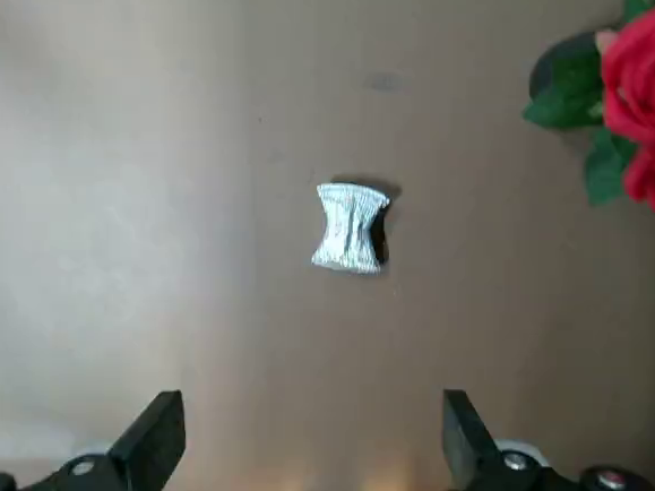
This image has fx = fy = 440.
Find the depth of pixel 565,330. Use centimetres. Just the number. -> 61.5
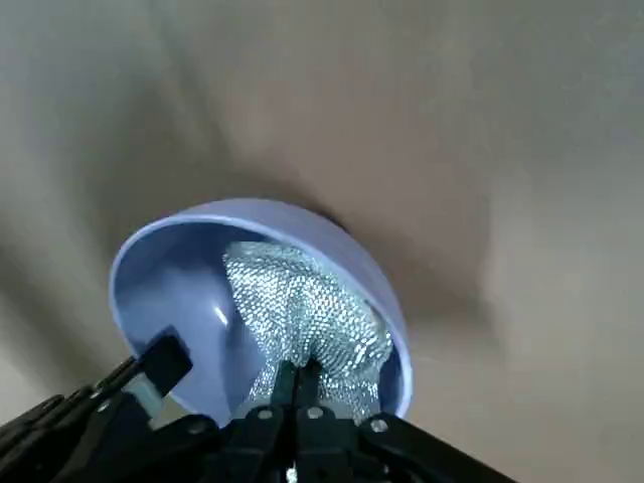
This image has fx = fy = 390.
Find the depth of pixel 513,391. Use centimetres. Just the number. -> 20.9
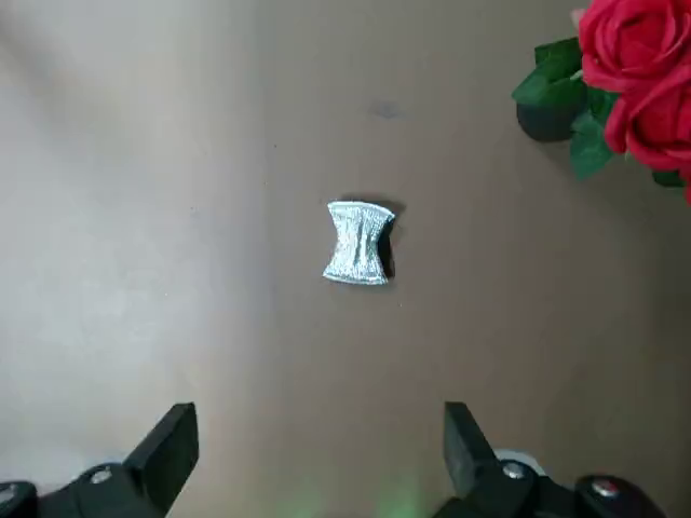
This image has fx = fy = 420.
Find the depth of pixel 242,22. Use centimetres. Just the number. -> 57.2
